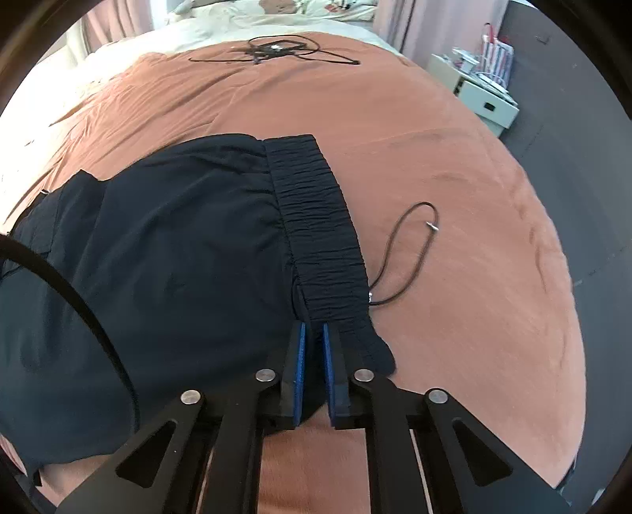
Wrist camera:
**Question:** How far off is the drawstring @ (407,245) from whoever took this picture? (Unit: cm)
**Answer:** 19 centimeters

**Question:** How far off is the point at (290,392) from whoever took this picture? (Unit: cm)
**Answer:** 7 centimeters

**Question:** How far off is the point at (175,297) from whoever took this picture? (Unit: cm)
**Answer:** 13 centimeters

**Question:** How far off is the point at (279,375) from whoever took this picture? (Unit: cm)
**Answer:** 8 centimeters

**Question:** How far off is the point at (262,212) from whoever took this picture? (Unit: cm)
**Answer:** 15 centimeters

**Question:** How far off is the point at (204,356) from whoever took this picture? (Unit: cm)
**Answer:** 12 centimeters

